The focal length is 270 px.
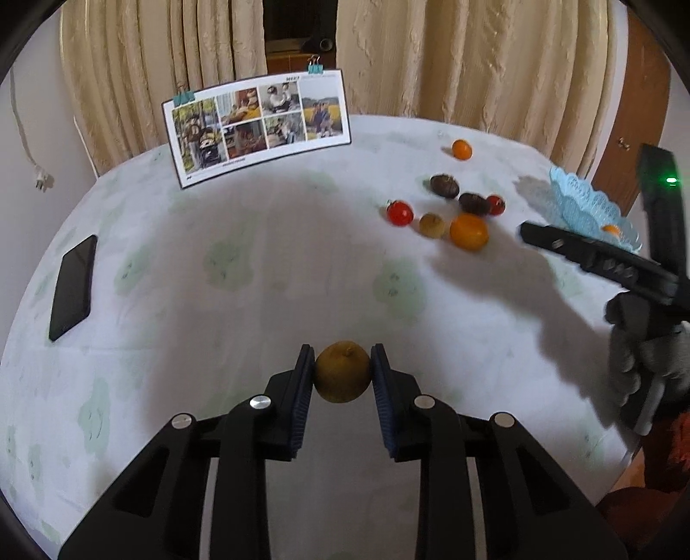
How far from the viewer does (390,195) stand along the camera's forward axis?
309 mm

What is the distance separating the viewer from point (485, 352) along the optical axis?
7.02 inches

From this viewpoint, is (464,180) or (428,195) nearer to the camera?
(428,195)

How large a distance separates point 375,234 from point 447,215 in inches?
4.00

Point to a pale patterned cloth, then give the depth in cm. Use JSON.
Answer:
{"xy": [258, 258], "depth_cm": 23.4}

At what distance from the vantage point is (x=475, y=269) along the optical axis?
0.767 feet

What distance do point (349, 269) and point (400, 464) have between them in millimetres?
158

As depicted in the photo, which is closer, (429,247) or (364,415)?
(364,415)

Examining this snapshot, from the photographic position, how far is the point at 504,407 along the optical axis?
149 millimetres

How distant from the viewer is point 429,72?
0.582 meters

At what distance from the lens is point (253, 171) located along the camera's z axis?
34.8cm

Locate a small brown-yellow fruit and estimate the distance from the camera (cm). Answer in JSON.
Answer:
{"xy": [342, 372], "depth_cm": 10.3}

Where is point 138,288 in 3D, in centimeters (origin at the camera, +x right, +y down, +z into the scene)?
(-20.1, 0.4, 20.6)

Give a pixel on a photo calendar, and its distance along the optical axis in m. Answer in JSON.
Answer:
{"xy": [258, 125], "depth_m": 0.336}

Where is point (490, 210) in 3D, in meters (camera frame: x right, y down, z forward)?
(0.182, -0.091, 0.280)

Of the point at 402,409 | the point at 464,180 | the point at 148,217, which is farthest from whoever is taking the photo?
the point at 464,180

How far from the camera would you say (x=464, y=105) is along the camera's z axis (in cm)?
65.8

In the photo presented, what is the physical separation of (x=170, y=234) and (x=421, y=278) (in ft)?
0.901

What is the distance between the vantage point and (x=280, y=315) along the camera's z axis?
0.195 m

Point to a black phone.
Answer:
(73, 286)

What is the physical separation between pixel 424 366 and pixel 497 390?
6.1 cm
